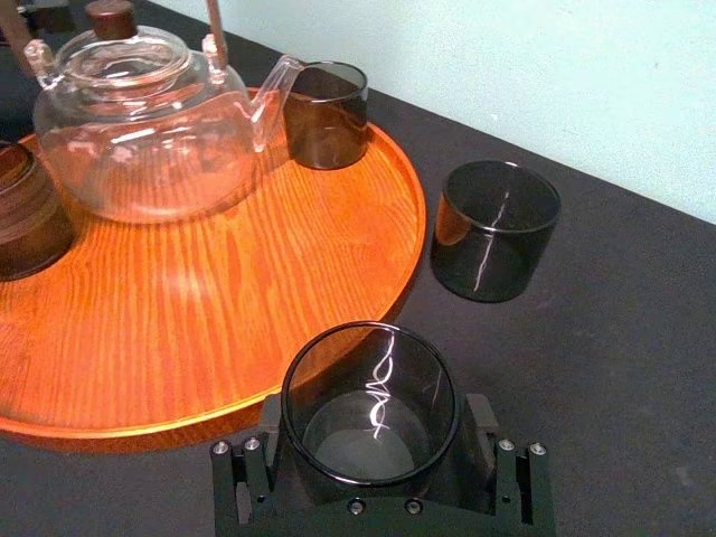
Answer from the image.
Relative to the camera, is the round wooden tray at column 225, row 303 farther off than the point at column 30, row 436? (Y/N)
Y
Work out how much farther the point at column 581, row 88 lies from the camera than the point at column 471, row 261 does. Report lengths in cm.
About 9.4 cm
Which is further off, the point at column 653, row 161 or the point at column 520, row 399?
The point at column 653, row 161
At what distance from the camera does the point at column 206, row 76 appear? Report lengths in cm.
About 28.1 cm
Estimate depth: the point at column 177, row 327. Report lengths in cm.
About 24.7 cm
